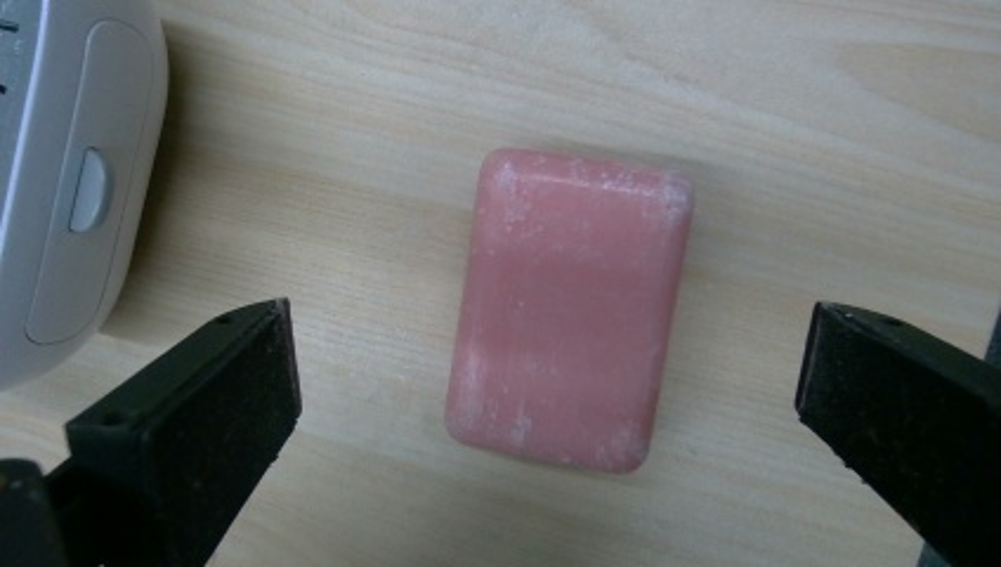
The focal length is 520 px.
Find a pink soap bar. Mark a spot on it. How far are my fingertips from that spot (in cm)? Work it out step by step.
Where the fingertips would meet: pixel (540, 313), depth ≈ 11.2 cm
Pink soap bar: pixel (581, 218), depth ≈ 12.1 cm
Ahead = object depth - fingertip depth = 12.1 - 11.2 = 0.9 cm
Right of the fingertips ≈ 1.1 cm
Down from the fingertips ≈ -2.2 cm
Total distance = √(ahead² + right² + down²) = √(0.9² + 1.1² + (-2.2)²) = 2.6 cm
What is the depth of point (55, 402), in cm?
17.6
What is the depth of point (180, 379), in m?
0.065
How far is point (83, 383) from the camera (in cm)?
17.4
